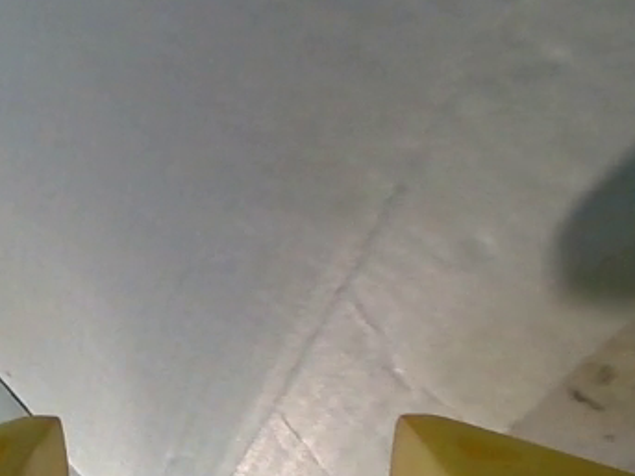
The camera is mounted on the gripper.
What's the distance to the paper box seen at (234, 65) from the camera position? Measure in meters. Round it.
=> 0.11
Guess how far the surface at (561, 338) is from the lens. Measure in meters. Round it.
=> 0.10
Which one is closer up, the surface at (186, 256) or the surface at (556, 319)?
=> surface at (556, 319)
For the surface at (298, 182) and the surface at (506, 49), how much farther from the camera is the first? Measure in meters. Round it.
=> 0.03
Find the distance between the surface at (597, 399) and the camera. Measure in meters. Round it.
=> 0.10
